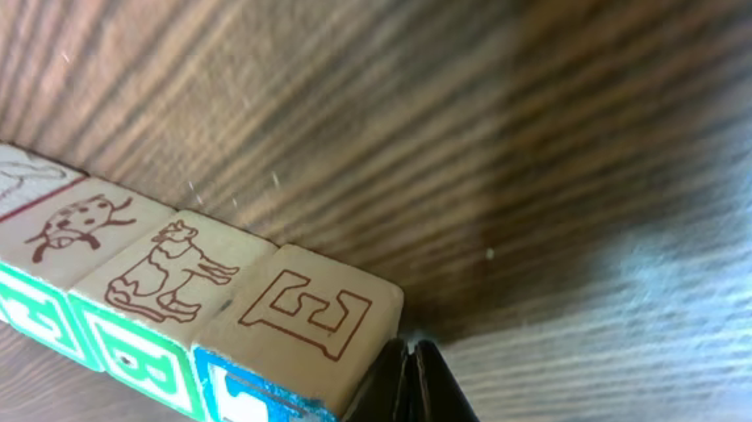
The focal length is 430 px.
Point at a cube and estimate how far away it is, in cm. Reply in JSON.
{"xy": [145, 301], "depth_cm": 8.5}
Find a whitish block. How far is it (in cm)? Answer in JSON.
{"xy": [51, 242], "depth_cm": 9.4}
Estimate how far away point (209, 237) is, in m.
0.099
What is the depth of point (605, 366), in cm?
8.3
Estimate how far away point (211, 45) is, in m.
0.077
